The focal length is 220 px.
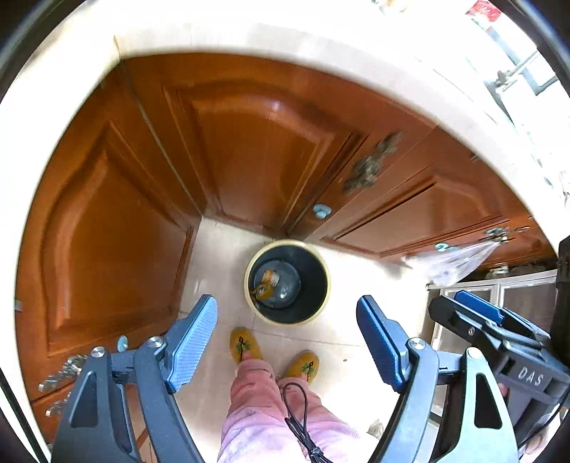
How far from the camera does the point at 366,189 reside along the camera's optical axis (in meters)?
0.35

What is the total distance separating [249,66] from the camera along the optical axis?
0.518 feet

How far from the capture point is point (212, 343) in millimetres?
728

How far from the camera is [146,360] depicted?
64mm

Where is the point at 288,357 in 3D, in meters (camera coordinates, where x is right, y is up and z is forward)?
(0.017, -0.448, 0.764)

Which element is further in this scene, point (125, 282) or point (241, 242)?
point (241, 242)

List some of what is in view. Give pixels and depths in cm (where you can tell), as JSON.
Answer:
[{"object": "black cable", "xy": [296, 409]}, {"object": "pale countertop", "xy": [213, 36]}, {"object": "clear plastic bag", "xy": [459, 260]}, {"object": "round trash bin", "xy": [314, 285], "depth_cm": 68.6}]

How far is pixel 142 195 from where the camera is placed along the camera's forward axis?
1.088ft

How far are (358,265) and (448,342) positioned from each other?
0.57 m

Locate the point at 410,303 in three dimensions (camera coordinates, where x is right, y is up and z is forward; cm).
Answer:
(60.9, -29.9, 90.2)

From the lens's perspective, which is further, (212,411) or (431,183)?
(212,411)

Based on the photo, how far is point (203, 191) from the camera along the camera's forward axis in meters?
0.53

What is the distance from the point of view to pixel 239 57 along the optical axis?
147 millimetres

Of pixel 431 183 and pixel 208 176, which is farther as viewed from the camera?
pixel 208 176

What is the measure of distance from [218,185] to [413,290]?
3.168 ft

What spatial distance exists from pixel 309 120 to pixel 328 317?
0.76 meters

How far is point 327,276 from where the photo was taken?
0.60 meters

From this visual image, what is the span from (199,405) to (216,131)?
36.84 inches
